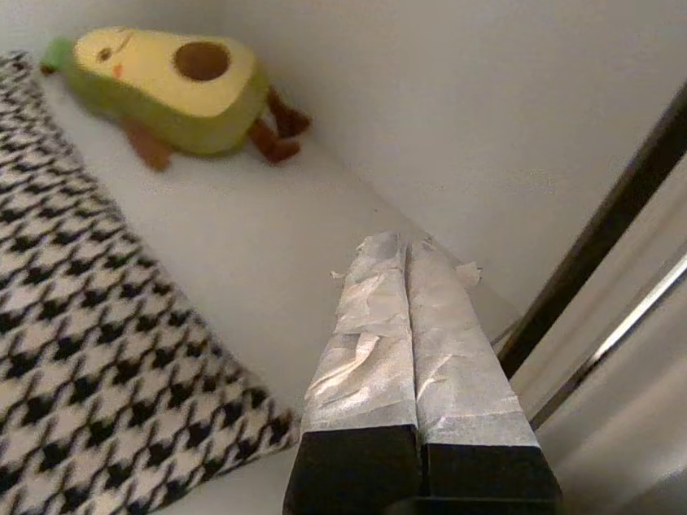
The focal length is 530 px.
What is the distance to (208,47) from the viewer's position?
1.966 feet

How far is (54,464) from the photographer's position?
25.8 cm

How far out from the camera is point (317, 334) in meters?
0.454

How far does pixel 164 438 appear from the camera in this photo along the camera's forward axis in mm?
287

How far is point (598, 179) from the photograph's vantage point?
1.271 ft

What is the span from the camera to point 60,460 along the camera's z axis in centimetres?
26.0

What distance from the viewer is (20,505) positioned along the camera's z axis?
243 millimetres
